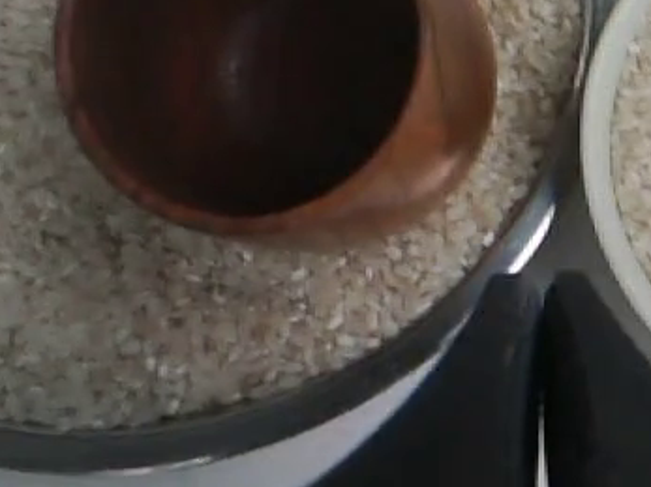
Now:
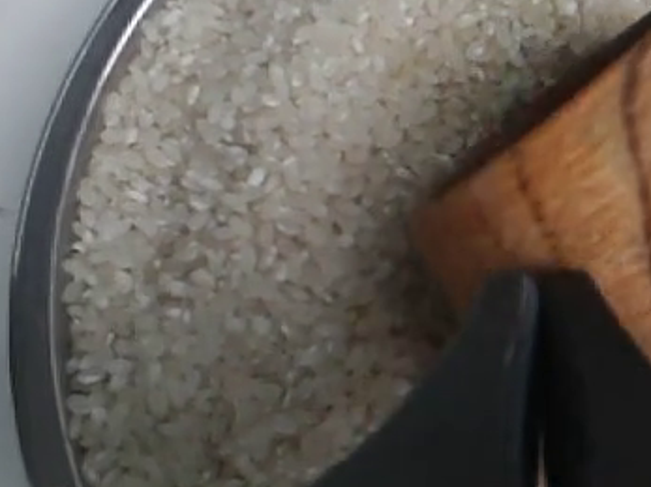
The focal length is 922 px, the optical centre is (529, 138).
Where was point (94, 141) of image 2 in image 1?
out of view
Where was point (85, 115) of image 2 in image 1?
out of view
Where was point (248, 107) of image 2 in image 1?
out of view
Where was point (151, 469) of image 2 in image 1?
out of view
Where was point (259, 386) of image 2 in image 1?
out of view
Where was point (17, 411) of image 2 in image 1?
out of view
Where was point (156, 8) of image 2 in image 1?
out of view
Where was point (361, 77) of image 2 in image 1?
out of view
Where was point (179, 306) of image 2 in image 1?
out of view
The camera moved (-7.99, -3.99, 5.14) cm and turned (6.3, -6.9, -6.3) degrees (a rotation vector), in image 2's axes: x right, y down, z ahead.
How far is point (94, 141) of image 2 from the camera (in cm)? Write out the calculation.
In image 1: out of view, so can't triangulate
Depth: about 19.0 cm
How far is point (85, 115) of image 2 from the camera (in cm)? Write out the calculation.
In image 1: out of view, so can't triangulate
Depth: about 18.9 cm
